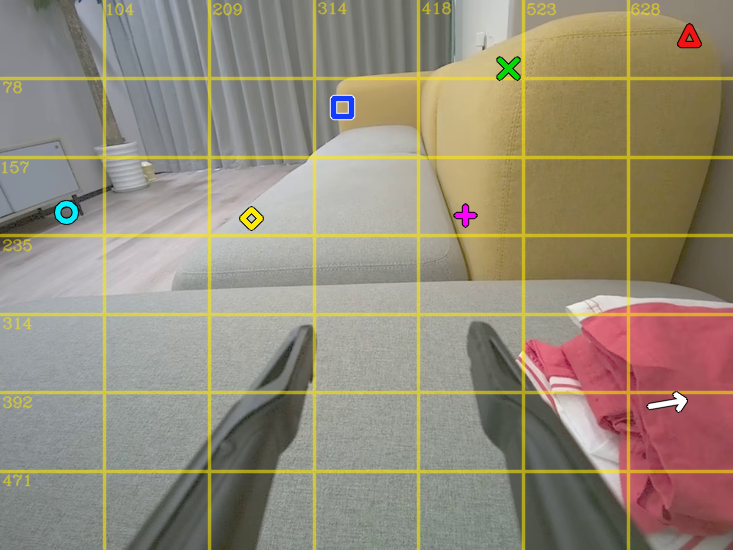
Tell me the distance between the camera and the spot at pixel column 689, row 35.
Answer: 0.458 metres
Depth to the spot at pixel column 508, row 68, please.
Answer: 0.543 metres
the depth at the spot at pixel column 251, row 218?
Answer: 0.881 metres
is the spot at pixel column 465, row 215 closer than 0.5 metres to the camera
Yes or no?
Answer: no
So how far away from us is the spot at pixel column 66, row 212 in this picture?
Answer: 2.793 metres
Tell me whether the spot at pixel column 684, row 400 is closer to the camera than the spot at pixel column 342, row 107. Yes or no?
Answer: yes
